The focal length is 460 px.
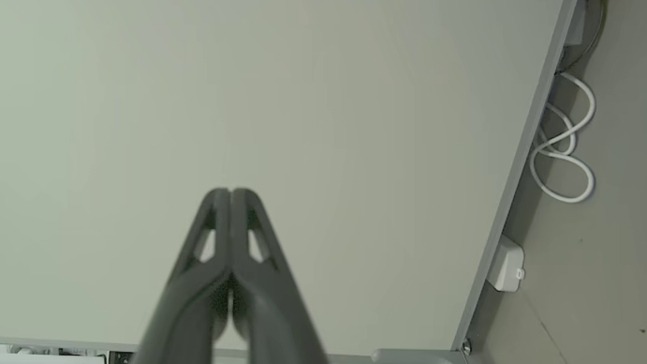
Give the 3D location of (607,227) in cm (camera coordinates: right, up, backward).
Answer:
(40.8, -6.6, -74.4)

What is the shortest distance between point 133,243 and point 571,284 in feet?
2.490

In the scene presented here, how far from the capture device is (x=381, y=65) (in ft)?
2.384

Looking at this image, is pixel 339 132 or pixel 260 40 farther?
pixel 339 132

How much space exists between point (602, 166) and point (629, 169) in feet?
0.163

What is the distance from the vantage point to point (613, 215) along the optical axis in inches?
28.94

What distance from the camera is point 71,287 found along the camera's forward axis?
86.1 centimetres

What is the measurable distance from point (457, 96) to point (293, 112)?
0.258 m

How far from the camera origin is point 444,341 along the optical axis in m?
1.050

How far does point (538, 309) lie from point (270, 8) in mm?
707

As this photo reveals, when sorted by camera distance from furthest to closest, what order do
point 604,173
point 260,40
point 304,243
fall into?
point 304,243 → point 604,173 → point 260,40

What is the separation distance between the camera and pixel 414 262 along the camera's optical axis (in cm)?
92.7

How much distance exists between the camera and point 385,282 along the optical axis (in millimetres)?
946

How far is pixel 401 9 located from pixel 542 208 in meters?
0.453

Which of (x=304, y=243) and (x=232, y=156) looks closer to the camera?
(x=232, y=156)

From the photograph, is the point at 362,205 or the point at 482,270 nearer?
the point at 362,205

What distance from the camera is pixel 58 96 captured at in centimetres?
67.2

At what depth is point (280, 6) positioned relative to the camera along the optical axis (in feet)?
2.170

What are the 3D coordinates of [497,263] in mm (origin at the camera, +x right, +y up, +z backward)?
(335, -159, -973)

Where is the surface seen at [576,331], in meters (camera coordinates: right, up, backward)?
(0.397, -0.238, -0.804)

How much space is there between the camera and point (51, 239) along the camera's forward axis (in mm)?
801

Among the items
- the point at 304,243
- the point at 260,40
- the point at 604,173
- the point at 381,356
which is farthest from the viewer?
the point at 381,356

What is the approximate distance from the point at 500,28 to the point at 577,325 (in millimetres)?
479
